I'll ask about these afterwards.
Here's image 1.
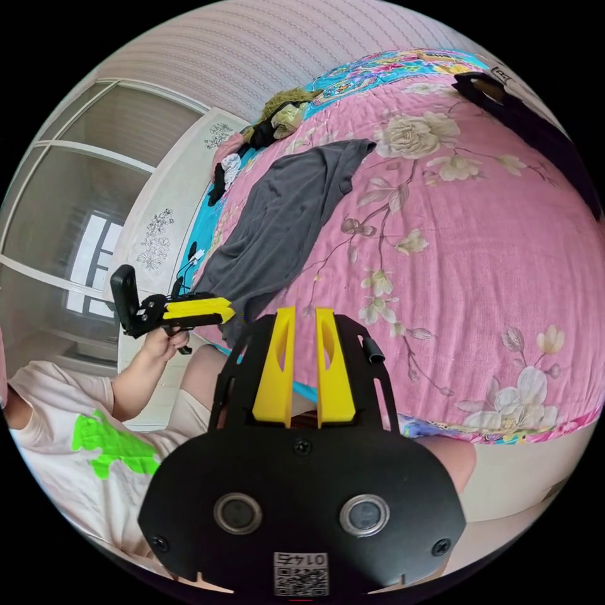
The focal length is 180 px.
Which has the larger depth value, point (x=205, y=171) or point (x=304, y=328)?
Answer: point (x=205, y=171)
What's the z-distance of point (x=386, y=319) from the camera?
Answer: approx. 15.6 centimeters
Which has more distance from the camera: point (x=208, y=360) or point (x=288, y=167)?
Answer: point (x=208, y=360)
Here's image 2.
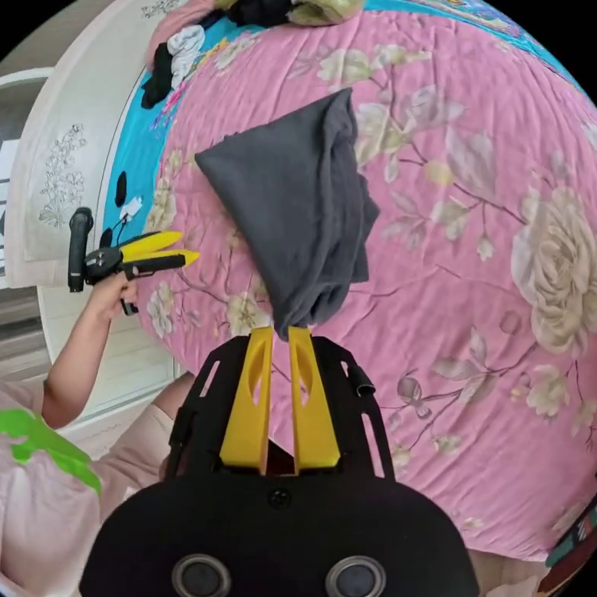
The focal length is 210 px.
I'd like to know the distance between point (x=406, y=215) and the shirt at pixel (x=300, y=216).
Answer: approx. 10.6 centimeters
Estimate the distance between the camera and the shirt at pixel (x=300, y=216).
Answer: approx. 22.2 centimeters
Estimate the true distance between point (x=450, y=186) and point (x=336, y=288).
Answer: approx. 15.3 centimeters
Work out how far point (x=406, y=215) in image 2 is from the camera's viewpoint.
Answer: approx. 18.3 centimeters
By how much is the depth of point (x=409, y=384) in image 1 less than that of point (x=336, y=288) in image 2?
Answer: 7.9 centimeters
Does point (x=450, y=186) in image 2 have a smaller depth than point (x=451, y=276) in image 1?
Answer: no
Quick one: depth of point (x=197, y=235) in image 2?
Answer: approx. 31.4 centimeters
